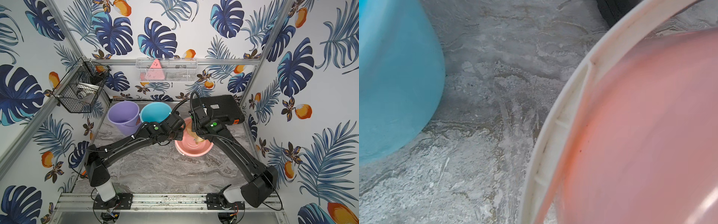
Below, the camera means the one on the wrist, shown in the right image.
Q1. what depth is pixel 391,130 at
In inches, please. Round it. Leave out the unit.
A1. 9

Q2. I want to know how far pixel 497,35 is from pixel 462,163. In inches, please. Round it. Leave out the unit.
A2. 6

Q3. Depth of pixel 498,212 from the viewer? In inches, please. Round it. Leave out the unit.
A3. 11

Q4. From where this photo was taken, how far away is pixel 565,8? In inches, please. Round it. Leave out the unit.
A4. 13

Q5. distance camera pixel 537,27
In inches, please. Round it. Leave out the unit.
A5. 13

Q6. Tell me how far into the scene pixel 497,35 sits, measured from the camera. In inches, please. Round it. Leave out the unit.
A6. 13

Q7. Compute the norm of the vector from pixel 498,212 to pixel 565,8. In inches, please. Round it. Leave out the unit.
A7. 10

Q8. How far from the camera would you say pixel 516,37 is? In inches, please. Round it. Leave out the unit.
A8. 13

